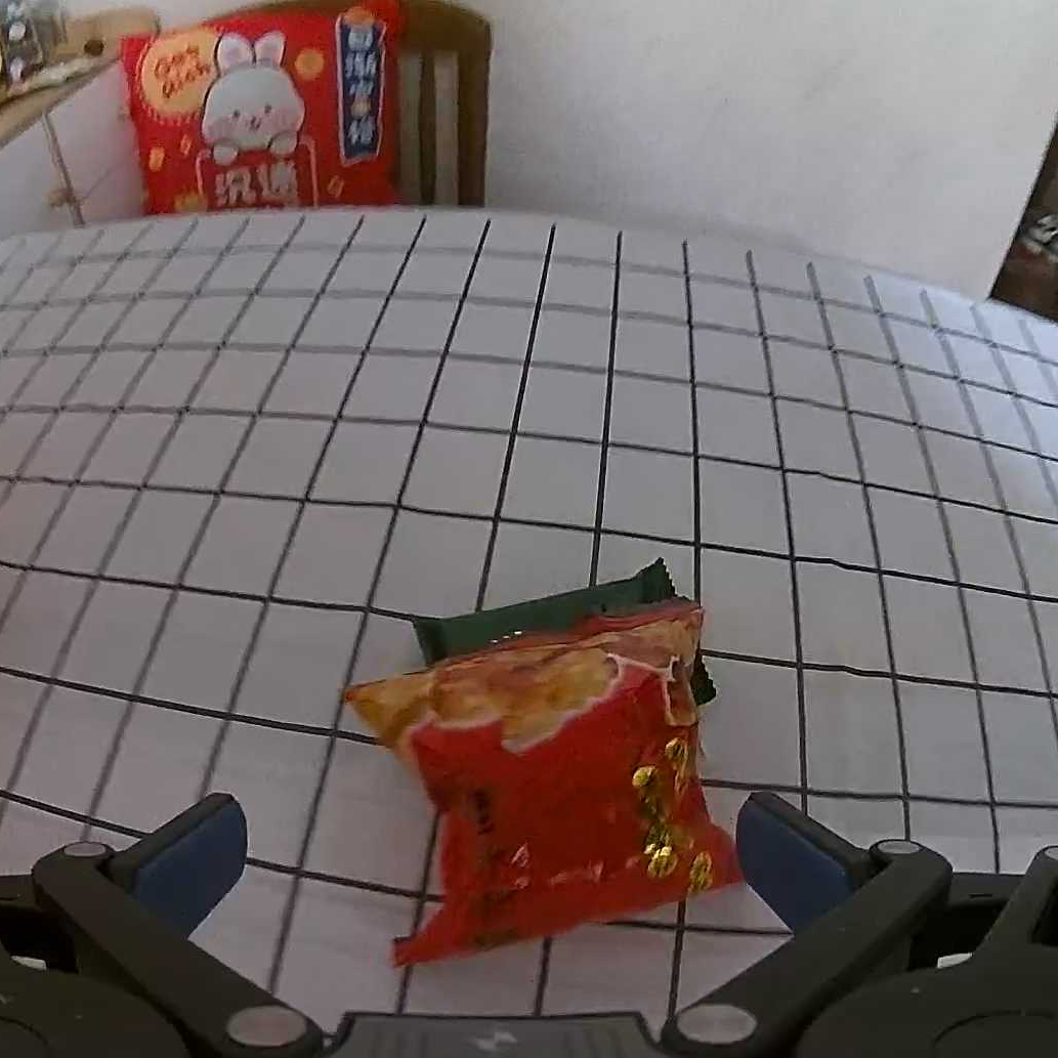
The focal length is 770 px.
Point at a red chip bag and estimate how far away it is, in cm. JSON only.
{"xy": [554, 755], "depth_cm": 16.8}
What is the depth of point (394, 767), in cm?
23.2
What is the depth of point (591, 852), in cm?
16.7
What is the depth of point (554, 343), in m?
0.340
